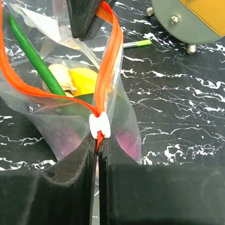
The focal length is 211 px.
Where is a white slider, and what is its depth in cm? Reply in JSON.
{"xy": [99, 125], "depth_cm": 13.3}
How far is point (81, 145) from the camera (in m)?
0.11
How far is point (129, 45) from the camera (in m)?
0.49
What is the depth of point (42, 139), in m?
0.32
